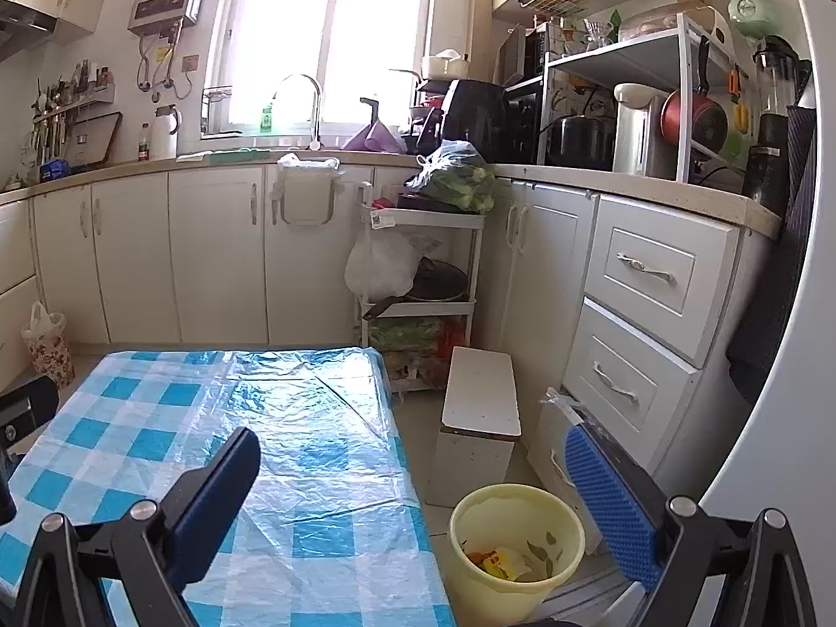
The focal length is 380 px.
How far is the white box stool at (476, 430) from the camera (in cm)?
78.4
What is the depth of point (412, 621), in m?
0.223
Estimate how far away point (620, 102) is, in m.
0.770
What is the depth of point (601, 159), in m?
0.963
